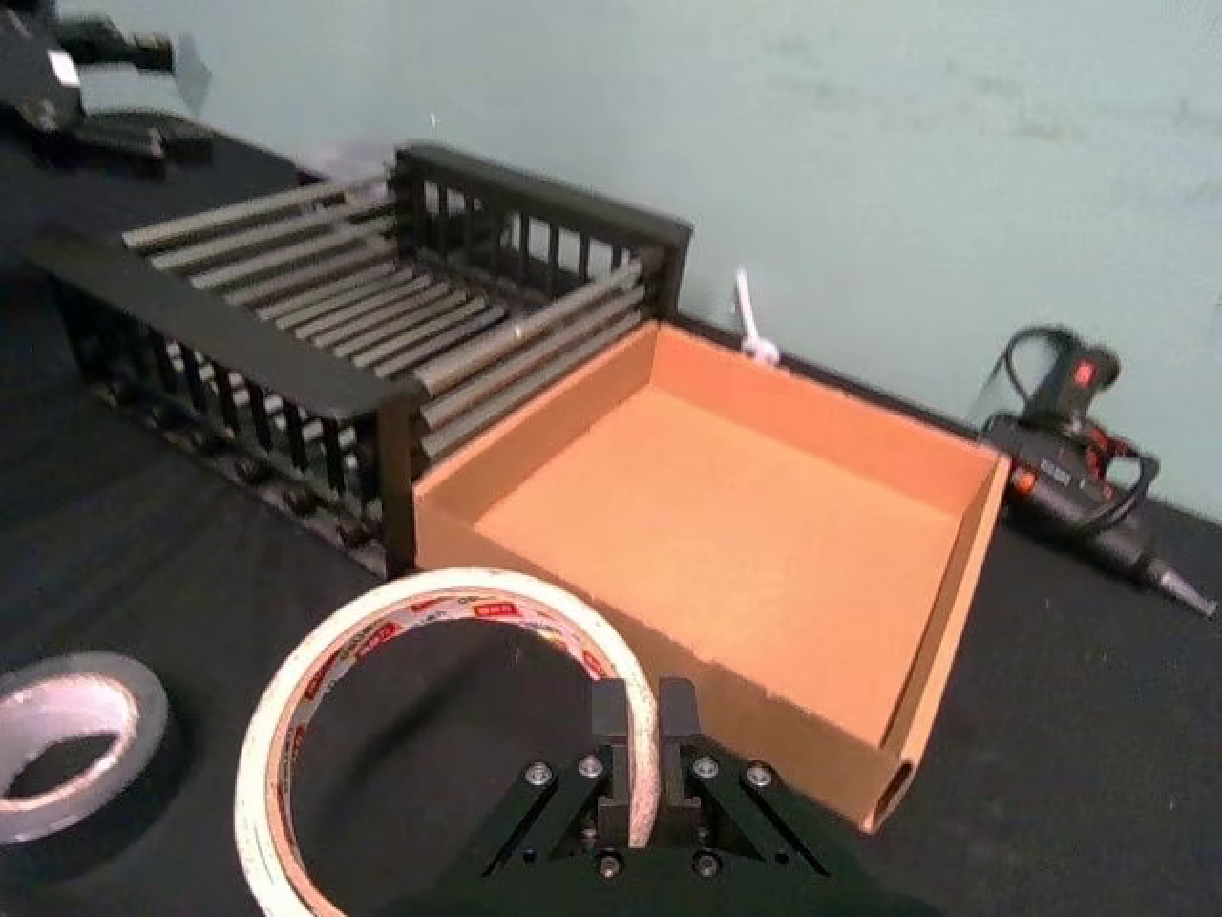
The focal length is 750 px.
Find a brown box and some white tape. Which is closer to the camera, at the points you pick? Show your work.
Brown box: at (778, 535), depth ~ 35.2 cm
White tape: at (464, 593), depth ~ 19.1 cm
Depths: 19.1 < 35.2
Answer: white tape
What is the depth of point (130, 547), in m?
0.30
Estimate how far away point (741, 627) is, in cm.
30.2
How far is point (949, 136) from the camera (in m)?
0.41
